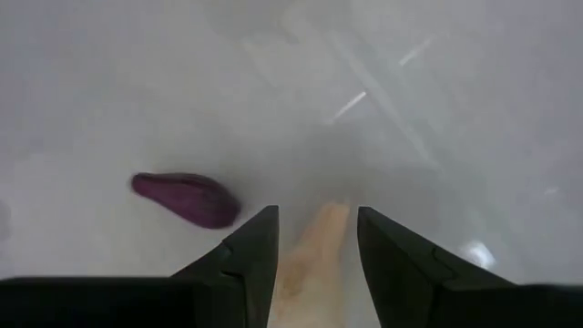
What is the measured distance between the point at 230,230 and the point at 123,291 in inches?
5.21

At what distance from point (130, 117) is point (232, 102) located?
6.0 cm

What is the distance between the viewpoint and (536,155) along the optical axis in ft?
0.465

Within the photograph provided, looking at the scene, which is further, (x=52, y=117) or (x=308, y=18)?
(x=52, y=117)

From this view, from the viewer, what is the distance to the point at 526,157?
5.61 inches

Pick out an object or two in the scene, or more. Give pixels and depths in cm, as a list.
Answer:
- eggplant (187, 197): 14.3 cm
- garlic (314, 248): 15.5 cm

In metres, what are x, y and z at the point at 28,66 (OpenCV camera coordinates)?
(-0.155, -0.058, 0.172)

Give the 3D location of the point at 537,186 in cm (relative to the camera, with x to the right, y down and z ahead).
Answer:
(12.0, 1.0, 14.3)

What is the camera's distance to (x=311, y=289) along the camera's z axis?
0.155 meters

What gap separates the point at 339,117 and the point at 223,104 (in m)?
0.062

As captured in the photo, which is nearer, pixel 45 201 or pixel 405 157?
pixel 405 157

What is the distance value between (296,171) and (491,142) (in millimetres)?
98

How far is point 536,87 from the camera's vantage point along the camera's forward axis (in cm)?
14.0

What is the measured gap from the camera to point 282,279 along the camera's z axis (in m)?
0.157

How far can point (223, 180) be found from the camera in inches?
6.40

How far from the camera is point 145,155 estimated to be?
0.548 feet

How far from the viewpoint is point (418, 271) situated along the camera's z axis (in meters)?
0.064
